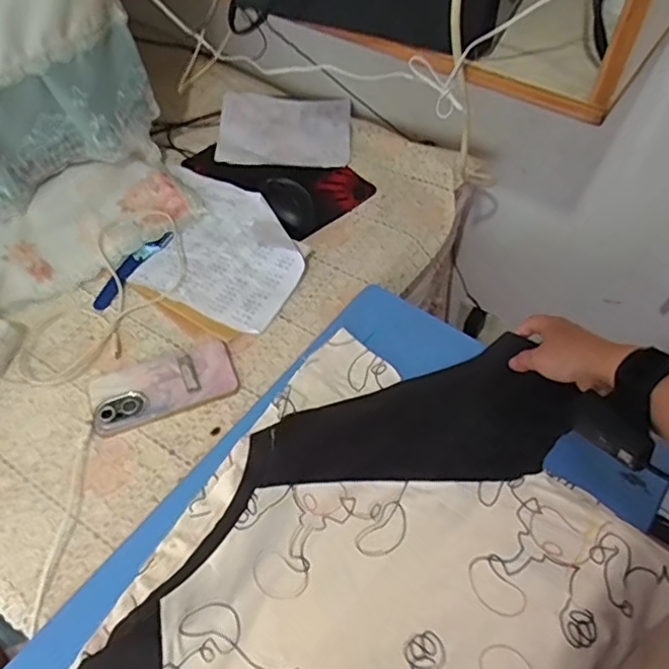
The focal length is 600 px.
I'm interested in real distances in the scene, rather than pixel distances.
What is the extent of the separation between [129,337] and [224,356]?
128 millimetres

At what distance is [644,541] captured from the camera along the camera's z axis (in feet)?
1.799

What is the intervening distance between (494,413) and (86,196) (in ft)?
2.030

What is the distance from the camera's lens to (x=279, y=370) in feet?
2.338

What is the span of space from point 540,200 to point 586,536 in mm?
540

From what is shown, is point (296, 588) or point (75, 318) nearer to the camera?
point (296, 588)

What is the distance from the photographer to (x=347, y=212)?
2.884 feet

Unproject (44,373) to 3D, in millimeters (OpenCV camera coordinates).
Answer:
(-344, 46, 707)

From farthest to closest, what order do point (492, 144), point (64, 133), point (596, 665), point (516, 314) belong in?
point (516, 314) → point (492, 144) → point (64, 133) → point (596, 665)

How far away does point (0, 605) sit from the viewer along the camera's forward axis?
56.8cm

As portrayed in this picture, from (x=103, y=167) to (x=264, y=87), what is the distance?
0.338 metres

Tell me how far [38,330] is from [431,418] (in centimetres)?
49.8

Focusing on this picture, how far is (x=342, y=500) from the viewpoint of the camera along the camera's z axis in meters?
0.584

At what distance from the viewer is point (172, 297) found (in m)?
0.767

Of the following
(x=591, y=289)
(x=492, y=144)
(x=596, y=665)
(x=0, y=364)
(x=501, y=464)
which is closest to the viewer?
(x=596, y=665)

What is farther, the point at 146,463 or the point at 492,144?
the point at 492,144

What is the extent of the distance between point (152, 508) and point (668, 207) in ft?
2.503

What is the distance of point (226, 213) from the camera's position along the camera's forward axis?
2.794 feet

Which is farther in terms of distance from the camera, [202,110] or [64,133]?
[202,110]

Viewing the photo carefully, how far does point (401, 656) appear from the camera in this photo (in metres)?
0.504

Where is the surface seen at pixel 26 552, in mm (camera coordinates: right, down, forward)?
(-303, 215, 588)

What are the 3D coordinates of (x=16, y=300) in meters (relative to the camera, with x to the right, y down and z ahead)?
(-0.406, -0.043, 0.762)

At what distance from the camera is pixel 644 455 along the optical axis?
0.468 metres
